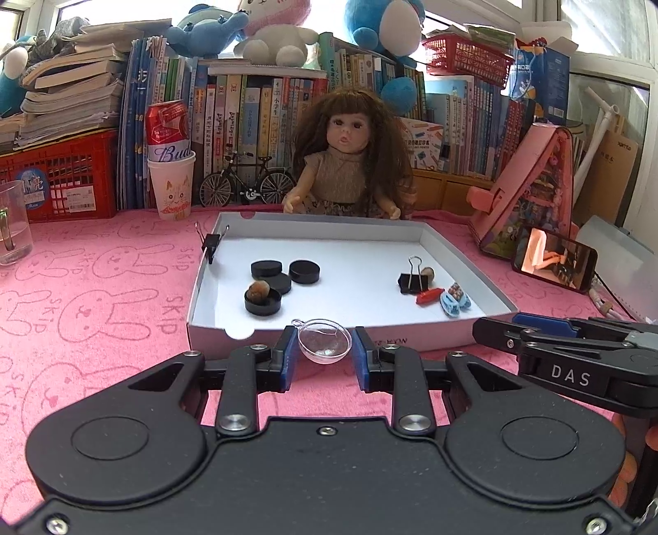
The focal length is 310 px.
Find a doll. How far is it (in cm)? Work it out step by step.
Location: (350, 158)
Edge pixels: (293, 149), (408, 156)
Span in the image = √((408 - 293)² + (156 - 149)²) = 115 px
Physical span ≈ 18.6 cm
Depth = focal length × physical span / span in the image = 310 × 18.6 / 115 = 50.1 cm
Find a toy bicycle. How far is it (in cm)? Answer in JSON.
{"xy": [220, 188], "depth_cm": 50.3}
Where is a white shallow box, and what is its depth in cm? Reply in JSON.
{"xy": [362, 257], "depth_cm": 40.1}
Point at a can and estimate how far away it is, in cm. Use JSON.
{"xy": [167, 136], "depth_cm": 37.1}
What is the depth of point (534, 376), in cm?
12.1
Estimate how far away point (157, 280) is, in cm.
29.7
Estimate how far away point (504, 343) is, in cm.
16.4
